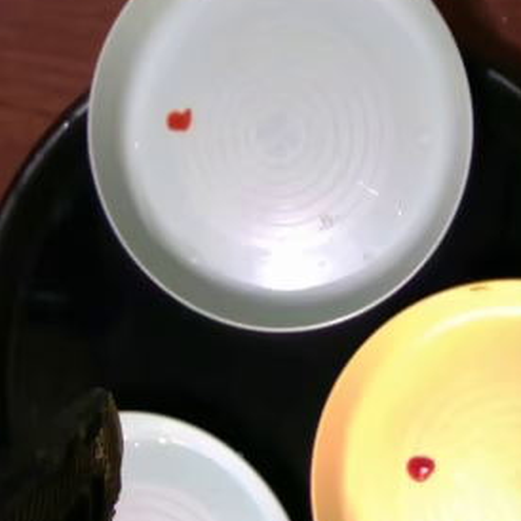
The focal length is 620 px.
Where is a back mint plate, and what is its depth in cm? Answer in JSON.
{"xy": [280, 124], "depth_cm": 30.1}
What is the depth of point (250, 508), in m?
0.299
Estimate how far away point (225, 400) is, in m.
0.315
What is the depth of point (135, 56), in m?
0.303
